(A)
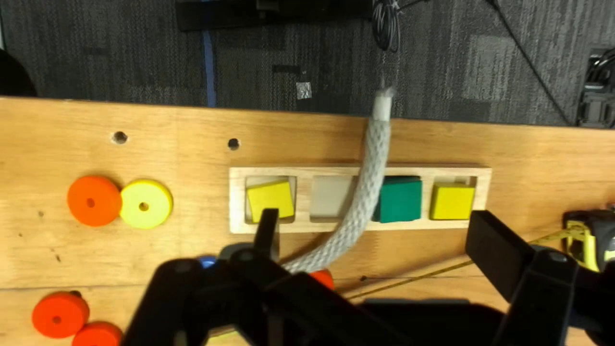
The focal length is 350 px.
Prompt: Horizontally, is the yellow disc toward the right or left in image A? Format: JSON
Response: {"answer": "left"}

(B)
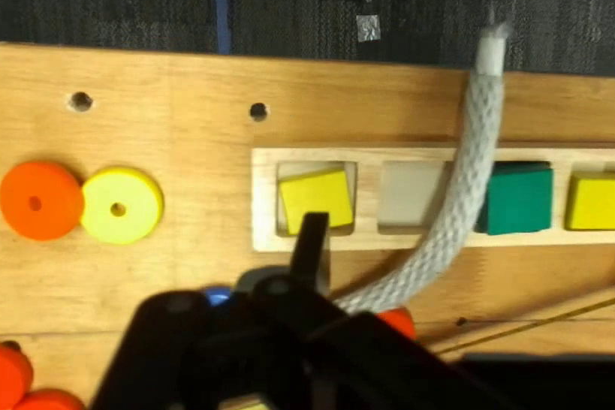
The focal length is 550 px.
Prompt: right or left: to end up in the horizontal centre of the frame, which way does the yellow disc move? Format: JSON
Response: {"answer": "right"}

